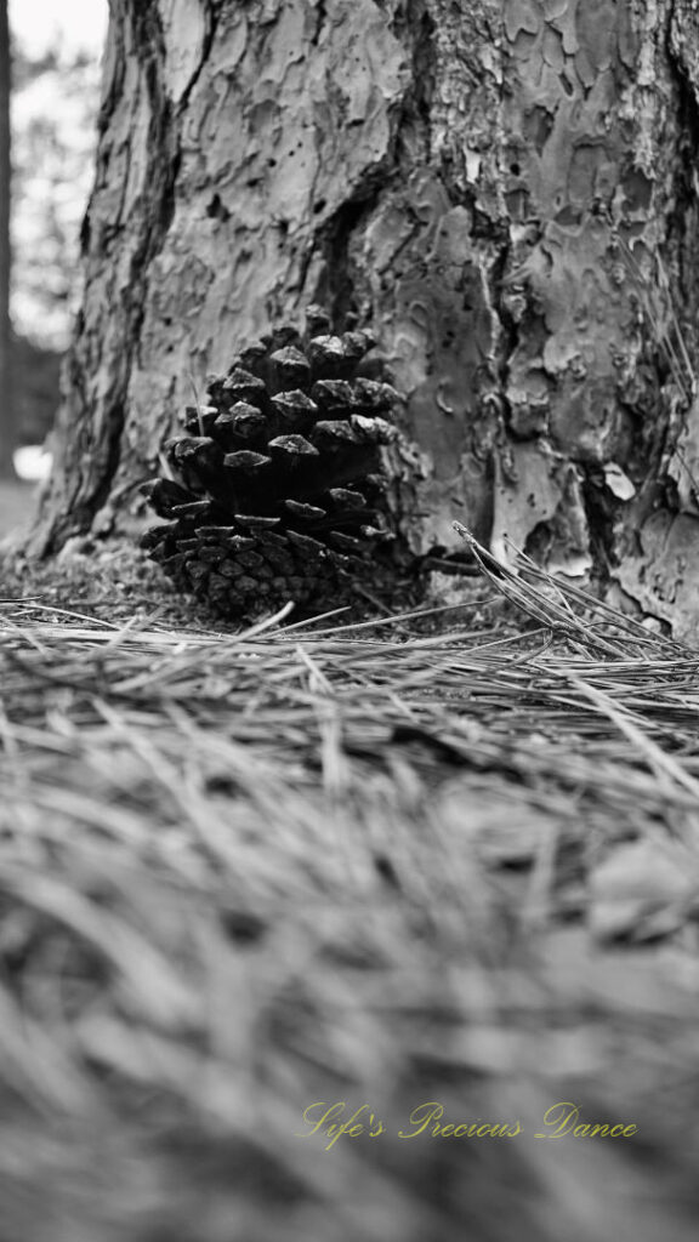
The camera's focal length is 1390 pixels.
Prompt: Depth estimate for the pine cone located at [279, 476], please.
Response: The pine cone located at [279, 476] sits about 0.469 m away.

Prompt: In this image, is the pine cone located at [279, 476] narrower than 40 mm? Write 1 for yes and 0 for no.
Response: 0

